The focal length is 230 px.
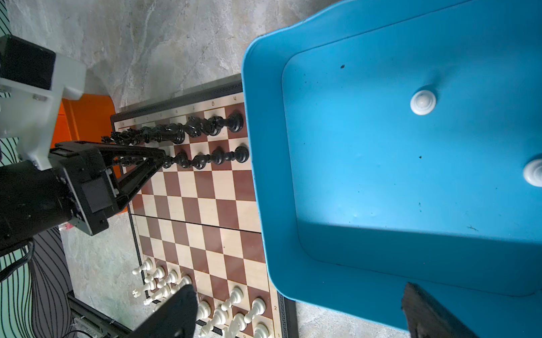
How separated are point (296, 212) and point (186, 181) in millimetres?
149

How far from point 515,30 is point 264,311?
30.4cm

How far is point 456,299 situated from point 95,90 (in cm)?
54.8

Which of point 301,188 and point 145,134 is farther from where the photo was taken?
point 145,134

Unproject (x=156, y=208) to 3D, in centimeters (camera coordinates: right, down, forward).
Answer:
(-15.8, 5.3, 34.3)

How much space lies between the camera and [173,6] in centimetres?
28.3

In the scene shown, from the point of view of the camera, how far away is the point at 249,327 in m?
0.271

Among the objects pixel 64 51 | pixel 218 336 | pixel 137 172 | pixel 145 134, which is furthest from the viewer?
pixel 64 51

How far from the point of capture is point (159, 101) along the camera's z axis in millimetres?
328

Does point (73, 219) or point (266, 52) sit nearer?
point (266, 52)

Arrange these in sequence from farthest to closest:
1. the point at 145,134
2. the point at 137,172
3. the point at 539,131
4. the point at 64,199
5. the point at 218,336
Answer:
the point at 218,336
the point at 145,134
the point at 137,172
the point at 64,199
the point at 539,131

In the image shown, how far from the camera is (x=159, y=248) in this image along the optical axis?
0.358m

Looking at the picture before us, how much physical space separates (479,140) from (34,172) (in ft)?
1.083

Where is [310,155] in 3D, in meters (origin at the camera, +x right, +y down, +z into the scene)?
(0.038, -0.012, 0.205)

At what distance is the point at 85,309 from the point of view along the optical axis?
0.641 m

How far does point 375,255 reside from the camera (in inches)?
7.28

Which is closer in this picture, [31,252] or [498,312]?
[498,312]

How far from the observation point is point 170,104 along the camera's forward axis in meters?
0.289

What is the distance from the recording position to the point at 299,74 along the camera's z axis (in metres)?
0.199

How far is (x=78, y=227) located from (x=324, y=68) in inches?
9.98

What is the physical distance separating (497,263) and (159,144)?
35.7cm

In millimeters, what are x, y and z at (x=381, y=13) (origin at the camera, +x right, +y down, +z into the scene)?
(70, -91, 133)

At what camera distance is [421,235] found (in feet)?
0.531
